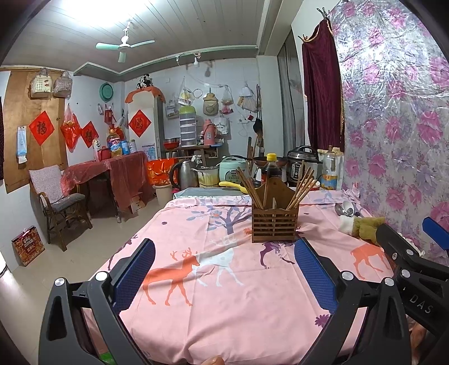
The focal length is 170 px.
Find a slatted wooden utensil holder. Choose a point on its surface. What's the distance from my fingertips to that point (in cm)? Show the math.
Where the fingertips would meet: pixel (225, 235), depth ≈ 13.1 cm
Slatted wooden utensil holder: pixel (276, 223), depth ≈ 51.2 cm
Forward = object depth - fingertip depth = 51.2 - 13.1 = 38.1 cm
Right of the fingertips ≈ 15.8 cm
Down from the fingertips ≈ 6.6 cm
Distance = √(forward² + right² + down²) = √(38.1² + 15.8² + 6.6²) = 41.8 cm
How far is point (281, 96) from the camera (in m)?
2.204
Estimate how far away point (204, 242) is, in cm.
54.6
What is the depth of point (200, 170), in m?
1.220
